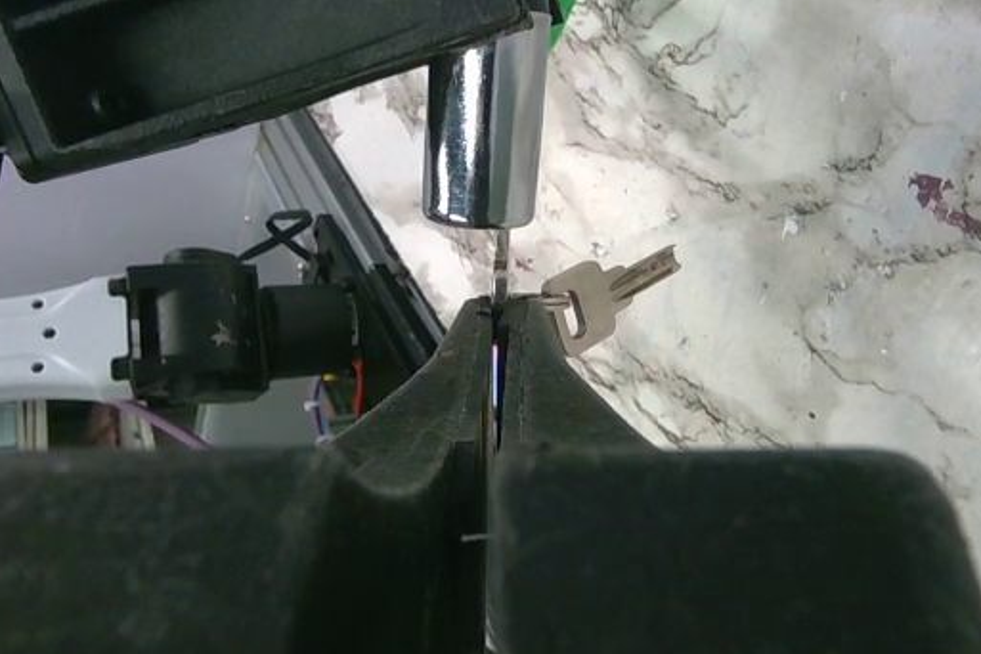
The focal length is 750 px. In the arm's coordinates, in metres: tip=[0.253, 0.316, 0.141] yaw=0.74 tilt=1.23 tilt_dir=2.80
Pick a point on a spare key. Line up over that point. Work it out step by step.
Spare key: pixel (610, 291)
Spot straight below the gripper: (580, 314)
Gap right in the image ≈ 0.003 m
Gap up in the image ≈ 0.004 m
Image right, in the arm's axes = (cos(yaw), sin(yaw)) = (cos(0.74), sin(0.74)) = (0.738, 0.674)
Image up, in the arm's axes = (-sin(yaw), cos(yaw)) = (-0.674, 0.738)
Move = gap right × image right + gap up × image up = 0.003 × (0.738, 0.674) + 0.004 × (-0.674, 0.738) = (0.000, 0.005) m
Goal = tip + move = (0.253, 0.316) + (0.000, 0.005) = (0.253, 0.321) m
Length of the move = √(0.000² + 0.005²) = 0.005 m
Already lined up (within 0.02 m)? 0.005 < 0.02, so yes
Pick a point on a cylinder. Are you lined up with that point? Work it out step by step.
Cylinder: pixel (482, 146)
Spot straight below the gripper: (580, 314)
Gap right in the image ≈ 0.014 m (as if seen from straight overhead; perspective puts the point's pixel left of the landing spot)
Gap up in the image ≈ 0.029 m
Image right, in the arm's axes = (cos(yaw), sin(yaw)) = (cos(0.74), sin(0.74)) = (0.738, 0.674)
Image up, in the arm's axes = (-sin(yaw), cos(yaw)) = (-0.674, 0.738)
Move = gap right × image right + gap up × image up = 0.014 × (0.738, 0.674) + 0.029 × (-0.674, 0.738) = (-0.009, 0.031) m
Goal = tip + move = (0.253, 0.316) + (-0.009, 0.031) = (0.244, 0.347) m
Length of the move = √((-0.009)² + 0.031²) = 0.032 m
Lined up (within 0.02 m)? 0.032 ≥ 0.02, so no
